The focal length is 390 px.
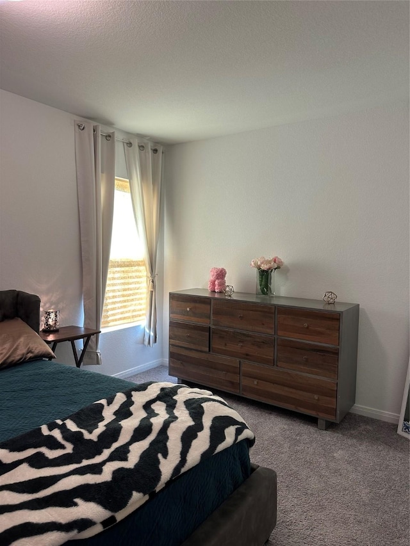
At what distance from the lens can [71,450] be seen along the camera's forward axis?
4.69 feet

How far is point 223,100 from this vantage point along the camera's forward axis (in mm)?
3109

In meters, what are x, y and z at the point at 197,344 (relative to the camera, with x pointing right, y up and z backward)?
(-0.07, -0.68, -3.75)

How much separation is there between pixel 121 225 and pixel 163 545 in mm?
3287

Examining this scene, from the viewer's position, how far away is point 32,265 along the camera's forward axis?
3.29m

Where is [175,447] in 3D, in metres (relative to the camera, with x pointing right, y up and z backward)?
(-0.11, -0.67, -1.50)

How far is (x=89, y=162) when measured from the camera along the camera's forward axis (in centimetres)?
362

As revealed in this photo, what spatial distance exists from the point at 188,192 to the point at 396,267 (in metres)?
2.30

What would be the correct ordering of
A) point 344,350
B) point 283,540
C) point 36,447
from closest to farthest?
1. point 36,447
2. point 283,540
3. point 344,350

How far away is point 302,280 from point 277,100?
158 cm

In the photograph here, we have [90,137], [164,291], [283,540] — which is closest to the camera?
[283,540]

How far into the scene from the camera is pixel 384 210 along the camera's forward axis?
10.6ft

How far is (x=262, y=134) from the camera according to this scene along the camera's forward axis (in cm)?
383

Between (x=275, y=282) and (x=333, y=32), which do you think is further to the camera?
(x=275, y=282)

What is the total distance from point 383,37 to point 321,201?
1.51 meters

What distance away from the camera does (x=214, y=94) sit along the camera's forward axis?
3.00 meters

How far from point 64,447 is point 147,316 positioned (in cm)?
298

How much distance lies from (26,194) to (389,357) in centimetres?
328

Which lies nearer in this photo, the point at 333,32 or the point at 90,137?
the point at 333,32

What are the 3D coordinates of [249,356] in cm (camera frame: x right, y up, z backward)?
(39, -73, -342)

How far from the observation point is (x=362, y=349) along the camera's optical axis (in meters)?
3.36

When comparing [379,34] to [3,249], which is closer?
[379,34]

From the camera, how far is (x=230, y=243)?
13.5 ft
